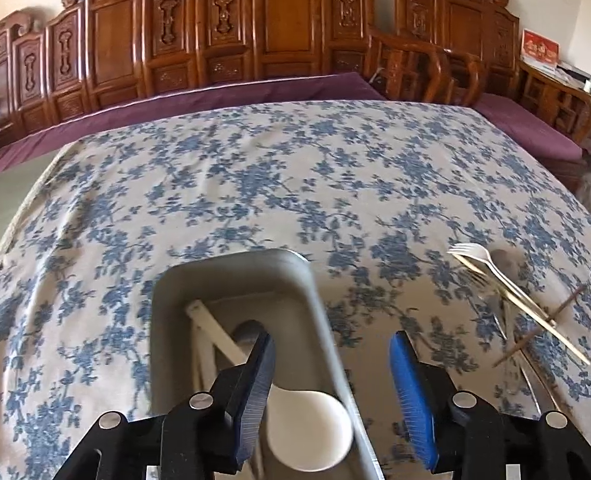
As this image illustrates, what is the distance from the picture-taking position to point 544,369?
0.211 meters

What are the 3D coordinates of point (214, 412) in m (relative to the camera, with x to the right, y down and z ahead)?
(-0.023, 0.045, 0.074)

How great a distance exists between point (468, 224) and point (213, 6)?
1.212 metres

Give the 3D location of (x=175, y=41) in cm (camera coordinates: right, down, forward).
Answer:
(-49.0, -77.6, 101.2)

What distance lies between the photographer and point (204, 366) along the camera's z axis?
0.748ft

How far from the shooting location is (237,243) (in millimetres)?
334

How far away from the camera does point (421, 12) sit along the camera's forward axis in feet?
3.448

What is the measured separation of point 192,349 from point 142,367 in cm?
4.9

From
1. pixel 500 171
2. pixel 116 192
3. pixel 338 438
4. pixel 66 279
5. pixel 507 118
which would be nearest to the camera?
pixel 338 438

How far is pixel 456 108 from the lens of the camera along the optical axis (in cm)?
67.2

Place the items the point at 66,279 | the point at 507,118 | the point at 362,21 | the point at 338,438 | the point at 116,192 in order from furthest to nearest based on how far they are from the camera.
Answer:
the point at 362,21
the point at 507,118
the point at 116,192
the point at 66,279
the point at 338,438

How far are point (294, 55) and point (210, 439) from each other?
130.6cm

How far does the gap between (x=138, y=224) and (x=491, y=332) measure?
0.403 metres

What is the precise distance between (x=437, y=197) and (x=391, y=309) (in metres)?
0.200

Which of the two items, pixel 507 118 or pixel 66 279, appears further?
pixel 507 118

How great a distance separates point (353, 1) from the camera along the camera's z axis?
101.7 centimetres

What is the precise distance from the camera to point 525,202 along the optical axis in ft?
1.299

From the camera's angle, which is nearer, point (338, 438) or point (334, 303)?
point (338, 438)

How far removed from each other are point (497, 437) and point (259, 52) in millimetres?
1313

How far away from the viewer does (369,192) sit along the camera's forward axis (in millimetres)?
393

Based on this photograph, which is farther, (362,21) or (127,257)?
(362,21)

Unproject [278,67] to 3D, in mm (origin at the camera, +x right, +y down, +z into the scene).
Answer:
(-84, -681, 1134)

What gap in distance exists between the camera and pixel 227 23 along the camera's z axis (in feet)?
3.324
